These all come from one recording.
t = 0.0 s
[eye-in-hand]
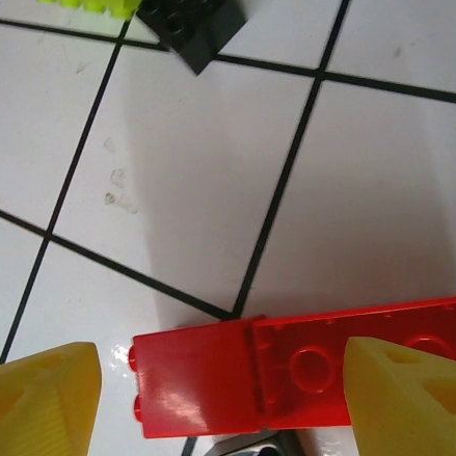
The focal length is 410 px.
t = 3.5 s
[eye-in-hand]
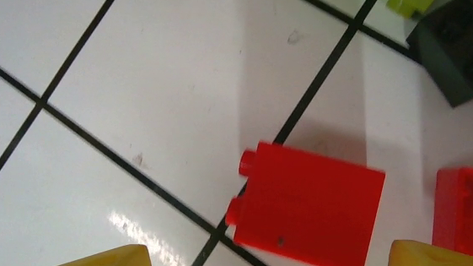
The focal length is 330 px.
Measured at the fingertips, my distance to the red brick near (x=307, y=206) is 2.3 centimetres.
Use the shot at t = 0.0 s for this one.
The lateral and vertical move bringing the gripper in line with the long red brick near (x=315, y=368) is 2.9 centimetres right and 2.4 centimetres down.
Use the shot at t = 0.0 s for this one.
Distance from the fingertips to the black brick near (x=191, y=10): 13.2 centimetres.
